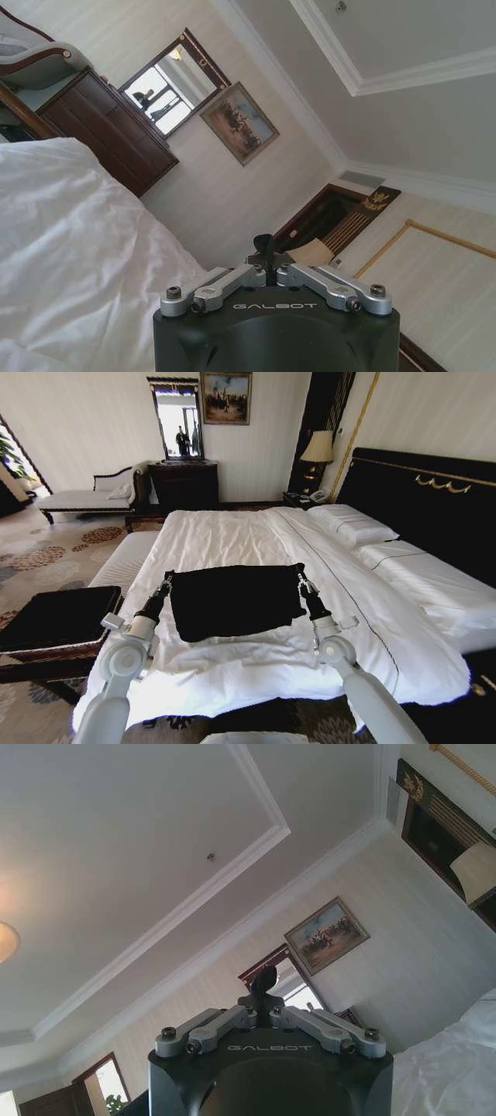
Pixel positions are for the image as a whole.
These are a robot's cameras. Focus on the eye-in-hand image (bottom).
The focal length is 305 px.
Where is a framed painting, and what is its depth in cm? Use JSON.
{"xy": [325, 934], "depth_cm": 348.0}
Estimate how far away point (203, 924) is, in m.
3.432
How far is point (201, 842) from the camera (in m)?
2.542
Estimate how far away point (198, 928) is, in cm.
345.1
